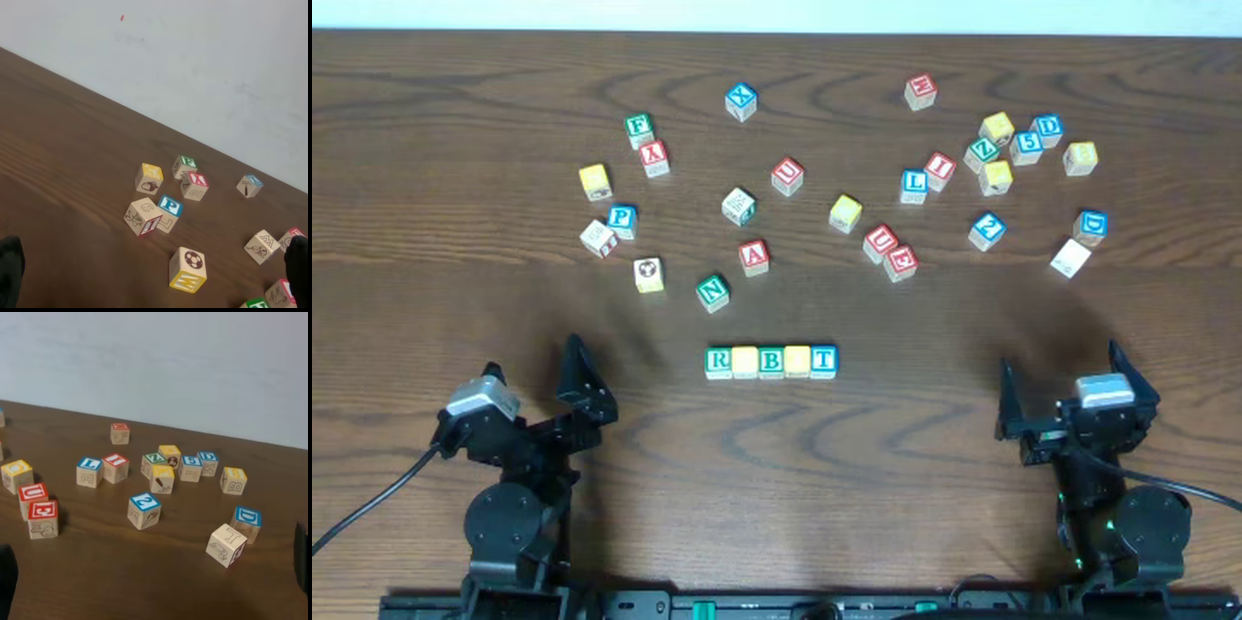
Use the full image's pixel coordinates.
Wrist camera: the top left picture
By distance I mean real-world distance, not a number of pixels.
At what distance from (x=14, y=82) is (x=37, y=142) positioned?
190mm

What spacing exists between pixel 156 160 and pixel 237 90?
23.5 centimetres

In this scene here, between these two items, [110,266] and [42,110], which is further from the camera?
[42,110]

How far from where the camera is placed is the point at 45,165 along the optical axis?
366 millimetres

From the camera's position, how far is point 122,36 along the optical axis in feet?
1.871

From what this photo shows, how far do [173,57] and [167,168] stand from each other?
0.239 meters

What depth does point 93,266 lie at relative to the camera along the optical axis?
275mm

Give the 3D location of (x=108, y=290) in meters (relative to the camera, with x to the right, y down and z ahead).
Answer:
(-0.043, 0.128, 0.260)

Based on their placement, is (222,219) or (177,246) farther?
(222,219)

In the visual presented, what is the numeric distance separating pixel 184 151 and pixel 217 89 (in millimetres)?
147

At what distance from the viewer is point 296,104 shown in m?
0.563

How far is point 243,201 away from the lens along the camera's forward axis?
0.496m

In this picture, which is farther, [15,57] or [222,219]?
[15,57]

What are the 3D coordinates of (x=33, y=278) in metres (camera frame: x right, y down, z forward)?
(-0.105, 0.109, 0.241)

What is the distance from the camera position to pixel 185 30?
54.2 centimetres

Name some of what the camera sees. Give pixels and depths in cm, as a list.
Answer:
- yellow soccer-ball block (186, 269): 27.9 cm

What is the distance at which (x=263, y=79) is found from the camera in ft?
1.818

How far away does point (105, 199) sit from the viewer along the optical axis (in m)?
0.359
